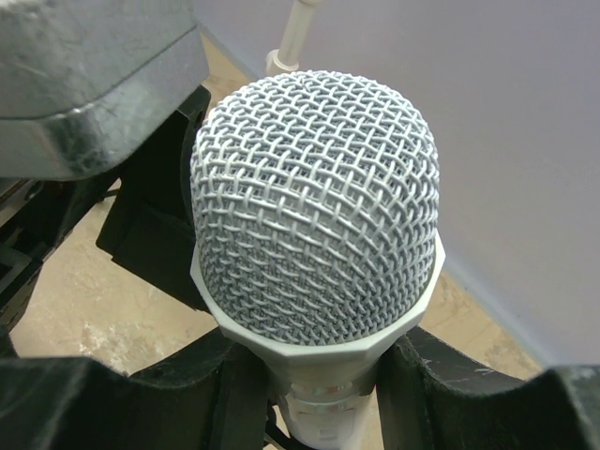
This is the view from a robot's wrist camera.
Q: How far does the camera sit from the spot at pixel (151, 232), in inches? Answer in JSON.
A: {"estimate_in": 7.0}
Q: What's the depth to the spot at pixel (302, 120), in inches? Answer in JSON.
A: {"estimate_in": 2.8}
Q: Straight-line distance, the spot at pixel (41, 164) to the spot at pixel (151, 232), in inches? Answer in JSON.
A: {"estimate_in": 4.2}
